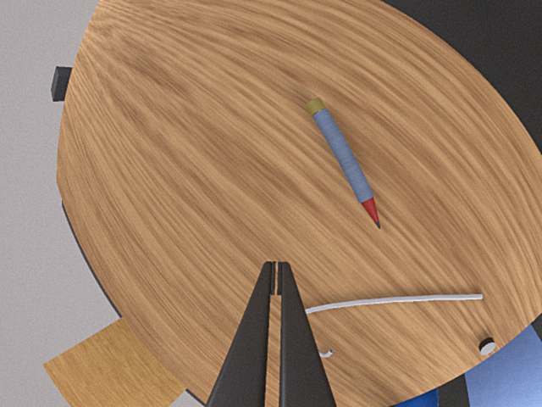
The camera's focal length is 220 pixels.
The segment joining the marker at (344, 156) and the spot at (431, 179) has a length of 88 mm.
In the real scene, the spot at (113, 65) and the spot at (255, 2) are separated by 368 mm, point to point.
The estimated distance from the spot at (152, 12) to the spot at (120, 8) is 205 mm.
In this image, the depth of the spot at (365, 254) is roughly 209 mm.
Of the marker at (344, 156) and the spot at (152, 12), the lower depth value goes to the marker at (344, 156).
